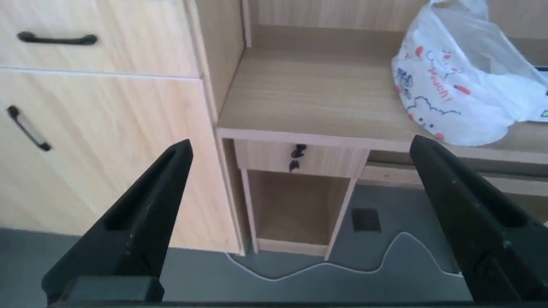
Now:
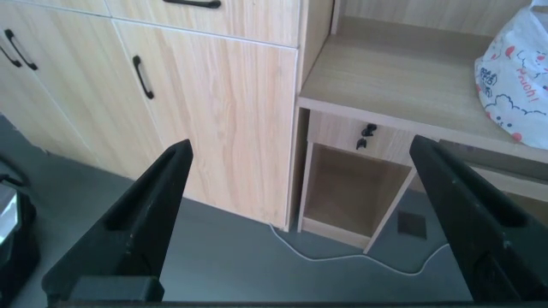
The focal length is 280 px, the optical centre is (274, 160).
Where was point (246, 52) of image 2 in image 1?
[143, 89]
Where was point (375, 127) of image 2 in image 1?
[304, 147]
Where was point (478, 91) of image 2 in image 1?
[398, 92]
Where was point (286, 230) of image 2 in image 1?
[242, 254]
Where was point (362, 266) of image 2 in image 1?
[325, 274]
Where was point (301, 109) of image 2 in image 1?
[224, 140]
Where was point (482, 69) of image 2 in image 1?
[399, 70]
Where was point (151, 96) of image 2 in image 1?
[47, 147]
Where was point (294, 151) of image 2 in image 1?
[228, 181]
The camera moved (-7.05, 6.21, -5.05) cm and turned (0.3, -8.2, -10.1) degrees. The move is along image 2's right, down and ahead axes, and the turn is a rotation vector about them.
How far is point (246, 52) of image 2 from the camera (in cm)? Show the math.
In image 1: (143, 89)
Lens distortion: small
Without the rotation = (143, 89) rotated by (-0.3, 8.2, 10.1) degrees = (202, 77)
Parallax in x = 202 - 246 = -44 px
Pixels from centre = 202 - 274 = -72 px
Depth = (focal length · move right - pixels from centre · move ahead) / parallax = (280 · (-7.05) - (-72) · (-5.05)) / (-44) = (-1974 - 363.6) / (-44) = -2337.6 / (-44) = 53.1 cm
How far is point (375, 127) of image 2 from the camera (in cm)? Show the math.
In image 1: (304, 147)
Lens distortion: small
Without the rotation = (304, 147) rotated by (-0.3, 8.2, 10.1) degrees = (347, 157)
Parallax in y = 157 - 127 = 30 px
Pixels from centre = 157 - 160 = -3 px
Depth = (focal length · move down - pixels from centre · move ahead) / parallax = (280 · 6.21 - (-3) · (-5.05)) / 30 = (1738.8 - 15.15) / 30 = 1723.65 / 30 = 57.5 cm
